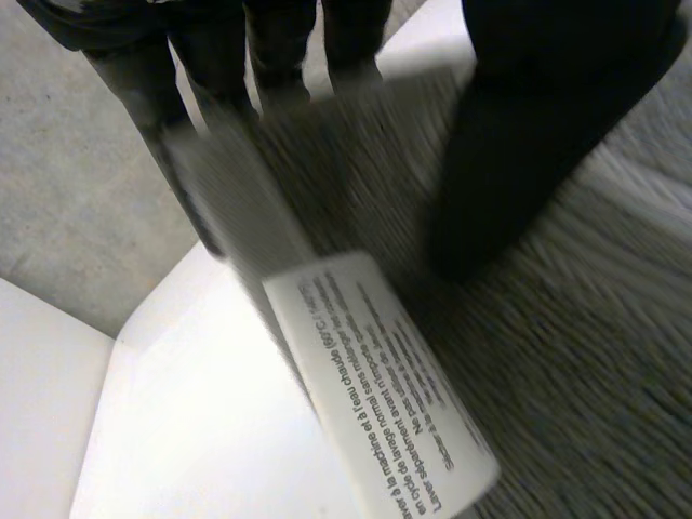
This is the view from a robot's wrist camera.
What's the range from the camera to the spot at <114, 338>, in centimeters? 55.6cm
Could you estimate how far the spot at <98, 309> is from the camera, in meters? 0.544m
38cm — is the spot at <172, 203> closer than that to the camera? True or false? false
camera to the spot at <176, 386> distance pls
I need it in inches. 13.4in
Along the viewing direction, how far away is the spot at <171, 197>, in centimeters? 52.4cm
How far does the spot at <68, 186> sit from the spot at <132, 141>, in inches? 3.5in
